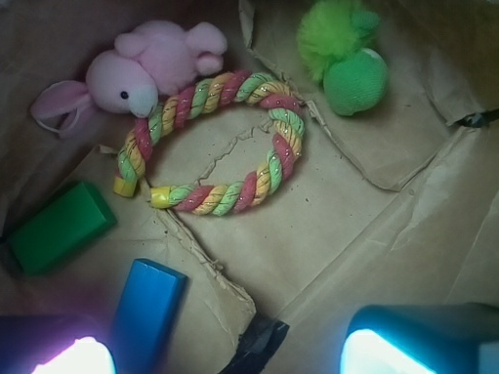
Q: Is the dark green block at (61,227) small enough across to fit a 50 mm opening?
A: yes
Q: Identify whichever of the dark green block at (61,227) and the green plush toy at (343,53) lies farther from the camera.
A: the dark green block
Q: Depth to the pink plush bunny at (147,71), please.
A: 194 mm
Q: How long is the dark green block at (61,227)?
A: 71 mm
